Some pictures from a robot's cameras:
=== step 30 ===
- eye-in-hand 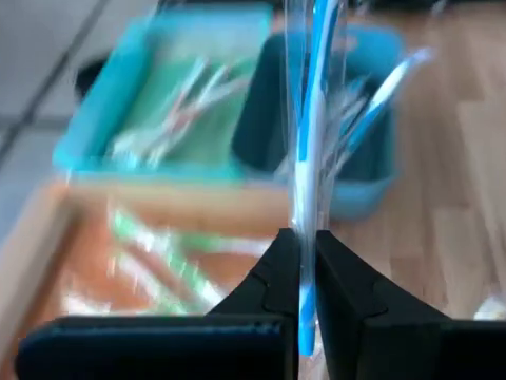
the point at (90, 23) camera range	2370 mm
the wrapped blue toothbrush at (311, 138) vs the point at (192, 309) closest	the wrapped blue toothbrush at (311, 138)
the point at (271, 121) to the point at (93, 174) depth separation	68 mm
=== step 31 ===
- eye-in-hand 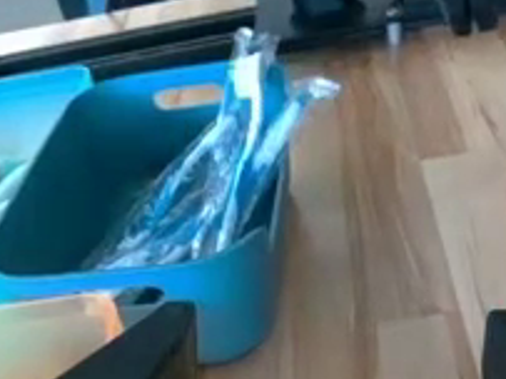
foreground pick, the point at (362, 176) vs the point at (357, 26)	the point at (362, 176)
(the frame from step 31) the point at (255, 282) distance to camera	390 mm
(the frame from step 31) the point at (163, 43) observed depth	766 mm
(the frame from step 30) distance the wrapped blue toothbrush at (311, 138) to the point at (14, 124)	2217 mm
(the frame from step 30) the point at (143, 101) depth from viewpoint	460 mm
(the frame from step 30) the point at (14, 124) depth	1880 mm
